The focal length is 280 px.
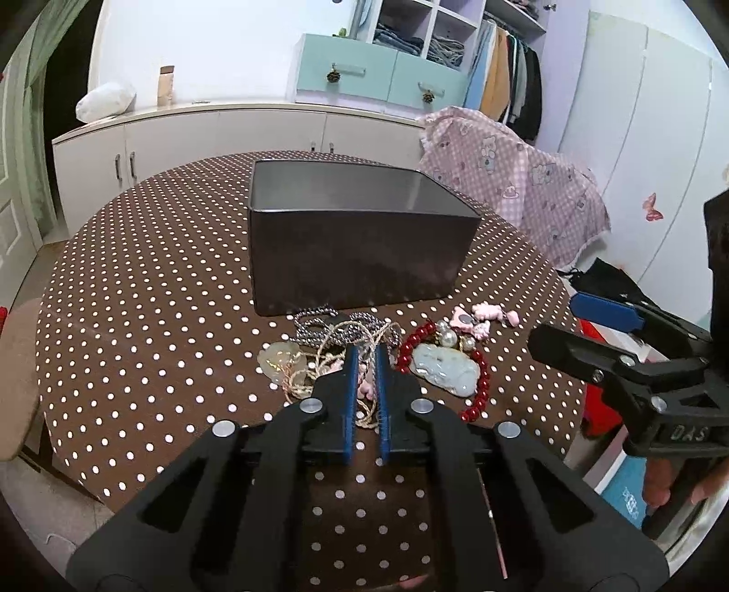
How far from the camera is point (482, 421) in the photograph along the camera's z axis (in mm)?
127

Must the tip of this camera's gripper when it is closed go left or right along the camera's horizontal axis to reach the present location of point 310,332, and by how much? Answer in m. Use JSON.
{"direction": "left", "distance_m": 0.030}

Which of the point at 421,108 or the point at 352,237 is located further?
the point at 421,108

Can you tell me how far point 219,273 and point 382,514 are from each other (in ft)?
0.572

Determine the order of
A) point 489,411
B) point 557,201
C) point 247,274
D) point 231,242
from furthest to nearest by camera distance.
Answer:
point 557,201
point 231,242
point 247,274
point 489,411

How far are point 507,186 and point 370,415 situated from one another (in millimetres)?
839

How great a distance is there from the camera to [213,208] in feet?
0.818

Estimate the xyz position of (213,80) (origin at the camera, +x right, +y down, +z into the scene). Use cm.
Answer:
(-70.9, -93.4, 91.4)

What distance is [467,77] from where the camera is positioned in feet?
3.138

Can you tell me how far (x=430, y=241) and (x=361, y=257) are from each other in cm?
4.4

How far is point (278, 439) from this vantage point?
6.3 centimetres

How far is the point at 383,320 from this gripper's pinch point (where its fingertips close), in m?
0.044

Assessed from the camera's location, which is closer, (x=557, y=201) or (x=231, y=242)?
(x=231, y=242)

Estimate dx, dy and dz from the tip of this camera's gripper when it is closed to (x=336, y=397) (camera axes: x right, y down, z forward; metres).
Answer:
(-0.009, 0.002, -0.046)

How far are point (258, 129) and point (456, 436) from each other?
100.2cm

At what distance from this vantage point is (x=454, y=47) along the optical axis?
0.899m

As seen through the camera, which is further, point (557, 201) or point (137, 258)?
point (557, 201)

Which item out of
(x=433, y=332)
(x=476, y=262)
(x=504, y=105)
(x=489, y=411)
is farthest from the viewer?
(x=504, y=105)

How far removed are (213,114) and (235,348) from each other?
93.0 centimetres

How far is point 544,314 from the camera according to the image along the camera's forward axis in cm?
21.6

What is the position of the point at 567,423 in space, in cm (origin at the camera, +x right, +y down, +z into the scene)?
(12.8, 9.1, 12.7)

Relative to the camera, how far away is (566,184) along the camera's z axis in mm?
793

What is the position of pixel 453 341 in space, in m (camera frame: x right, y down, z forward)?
(0.052, 0.036, 0.159)

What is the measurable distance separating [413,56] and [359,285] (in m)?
1.157

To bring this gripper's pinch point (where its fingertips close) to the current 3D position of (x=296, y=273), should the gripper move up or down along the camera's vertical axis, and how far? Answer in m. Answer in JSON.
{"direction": "up", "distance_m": 0.039}

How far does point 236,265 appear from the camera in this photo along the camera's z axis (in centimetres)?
18.7

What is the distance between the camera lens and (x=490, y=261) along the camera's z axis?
26.9 centimetres
